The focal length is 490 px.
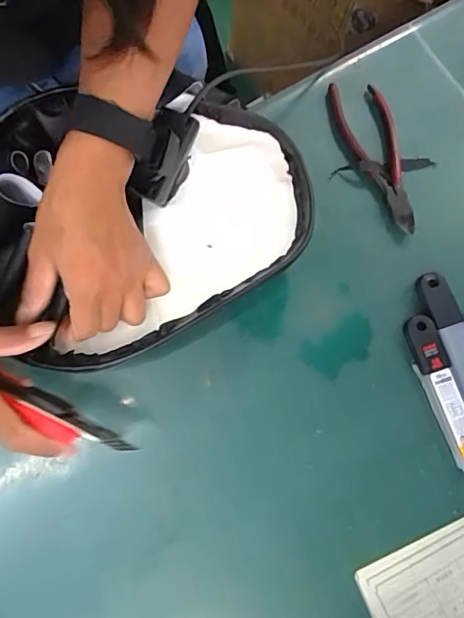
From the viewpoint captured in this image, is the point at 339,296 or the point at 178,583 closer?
the point at 178,583

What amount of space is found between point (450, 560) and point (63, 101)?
488 millimetres

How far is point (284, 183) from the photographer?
16.11 inches

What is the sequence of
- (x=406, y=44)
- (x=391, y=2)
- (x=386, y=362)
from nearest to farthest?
1. (x=386, y=362)
2. (x=406, y=44)
3. (x=391, y=2)

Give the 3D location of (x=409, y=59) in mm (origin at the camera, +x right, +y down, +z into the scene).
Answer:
(183, -259, 495)

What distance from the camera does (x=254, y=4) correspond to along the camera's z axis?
3.038 ft

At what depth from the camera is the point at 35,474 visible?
408 mm

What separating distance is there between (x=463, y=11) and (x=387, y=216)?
248 mm

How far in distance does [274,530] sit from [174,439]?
0.11 m

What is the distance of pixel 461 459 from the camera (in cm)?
41.8

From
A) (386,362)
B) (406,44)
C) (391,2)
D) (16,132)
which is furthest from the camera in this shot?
(391,2)

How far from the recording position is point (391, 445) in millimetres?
422

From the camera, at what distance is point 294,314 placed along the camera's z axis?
1.452 feet

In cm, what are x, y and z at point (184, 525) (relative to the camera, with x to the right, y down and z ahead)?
(-3.8, 17.4, 40.1)

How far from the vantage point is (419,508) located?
1.364 feet

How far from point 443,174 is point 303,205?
0.559 feet

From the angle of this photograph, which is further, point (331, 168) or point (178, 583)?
point (331, 168)

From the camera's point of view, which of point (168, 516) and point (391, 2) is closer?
point (168, 516)

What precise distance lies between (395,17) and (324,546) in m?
0.76

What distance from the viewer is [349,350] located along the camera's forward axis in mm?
438

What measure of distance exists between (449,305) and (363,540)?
0.21 m

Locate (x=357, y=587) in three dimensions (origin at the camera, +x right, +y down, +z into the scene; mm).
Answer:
(101, 224, 408)

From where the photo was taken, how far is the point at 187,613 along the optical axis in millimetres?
390
